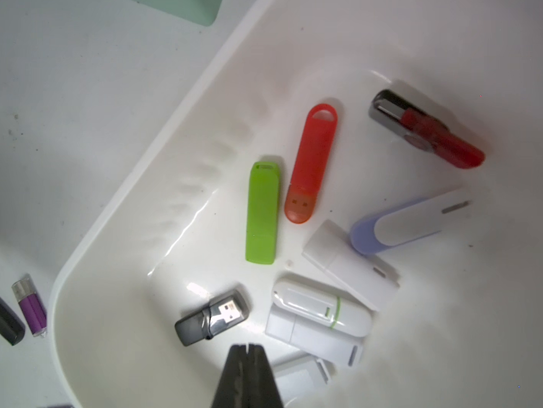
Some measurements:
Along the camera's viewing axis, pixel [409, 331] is 154 millimetres out.
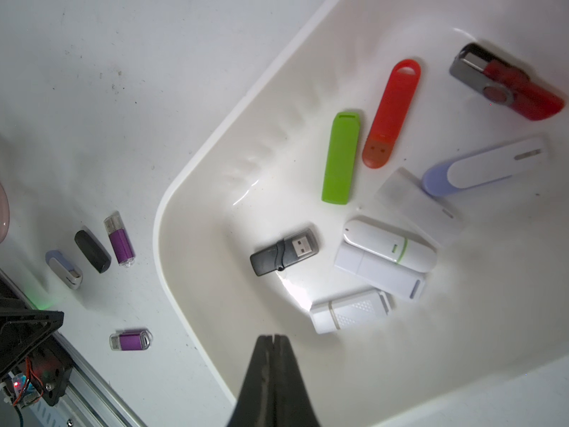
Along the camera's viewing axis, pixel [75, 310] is 267 millimetres out.
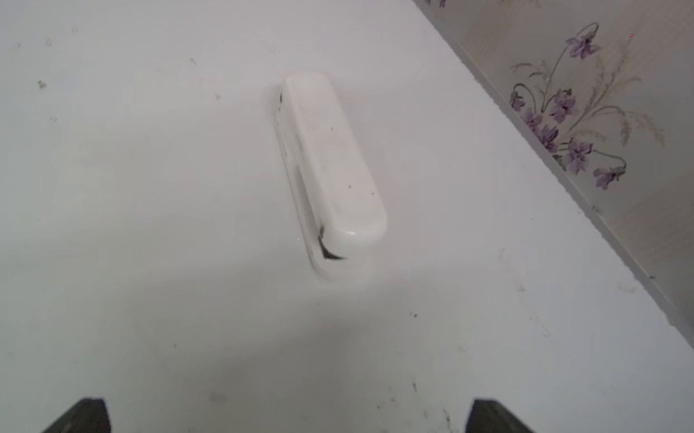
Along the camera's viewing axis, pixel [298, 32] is 284 millimetres out.
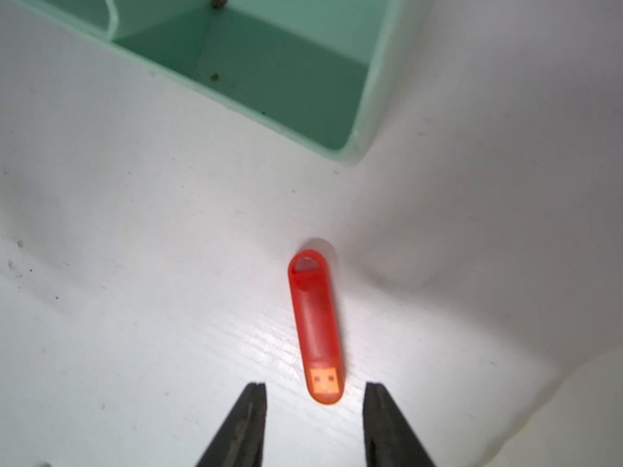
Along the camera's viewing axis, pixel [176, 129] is 132 millimetres out.
